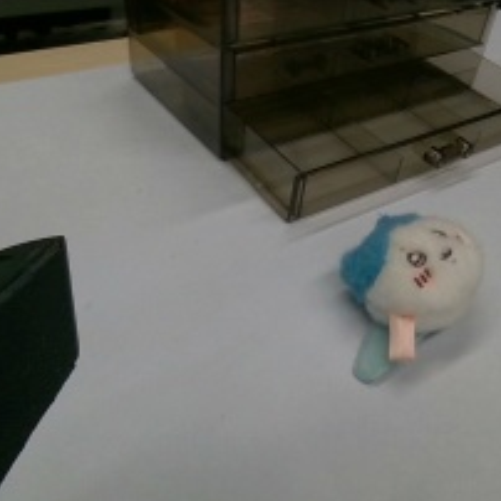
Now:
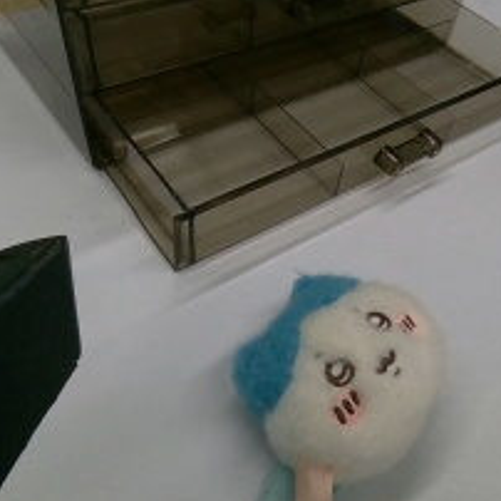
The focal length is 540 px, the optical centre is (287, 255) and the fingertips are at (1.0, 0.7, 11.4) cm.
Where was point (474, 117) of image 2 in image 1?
[496, 136]
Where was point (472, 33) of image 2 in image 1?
[491, 77]
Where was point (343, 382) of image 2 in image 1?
[419, 265]
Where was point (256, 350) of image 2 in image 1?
[358, 251]
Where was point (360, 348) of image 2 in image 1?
[429, 246]
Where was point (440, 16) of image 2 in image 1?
[464, 65]
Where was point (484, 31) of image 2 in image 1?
out of view
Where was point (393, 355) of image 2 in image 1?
[450, 251]
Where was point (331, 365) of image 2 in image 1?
[411, 255]
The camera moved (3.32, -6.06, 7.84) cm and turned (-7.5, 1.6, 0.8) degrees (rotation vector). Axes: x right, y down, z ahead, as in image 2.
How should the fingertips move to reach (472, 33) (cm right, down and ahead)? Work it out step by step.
Same point in image 1: (491, 77)
Lens distortion: small
With the camera's turn undone = (491, 77) rotated by (7.5, -1.6, -0.8) degrees = (481, -6)
Shift in y = -6 - 33 = -39 px
Pixels from centre = -6 - 255 = -261 px
Depth = (focal length * move down - pixels from centre * move ahead) / shift = (540 * (-6.06) - (-261) * 7.84) / (-39) = (-3272.4 - (-2046.24)) / (-39) = -1226.16 / (-39) = 31.4 cm
Right of the camera: about 10.8 cm
Down from the camera: about -13.0 cm
Offset = (right, down, depth) - fingertips = (10.8, -13.0, 31.4) - (1.0, 0.7, 11.4) = (9.8, -13.7, 20.0) cm
Between the fingers? no
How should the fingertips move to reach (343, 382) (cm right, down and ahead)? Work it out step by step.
Same point in image 1: (419, 265)
Lens distortion: small
With the camera's turn undone = (419, 265) rotated by (7.5, -1.6, -0.8) degrees = (404, 192)
Shift in y = 192 - 382 = -190 px
Pixels from centre = 192 - 255 = -63 px
Depth = (focal length * move down - pixels from centre * move ahead) / shift = (540 * (-6.06) - (-63) * 7.84) / (-190) = (-3272.4 - (-493.92)) / (-190) = -2778.48 / (-190) = 14.6 cm
Right of the camera = (x - centre x) * depth / focal length = (343 - 287) * 14.6 / 540 = 1.5 cm
Down from the camera = (y - centre y) * depth / focal length = (382 - 255) * 14.6 / 540 = 3.4 cm
Offset = (right, down, depth) - fingertips = (1.5, 3.4, 14.6) - (1.0, 0.7, 11.4) = (0.5, 2.7, 3.2) cm
Between the fingers? no
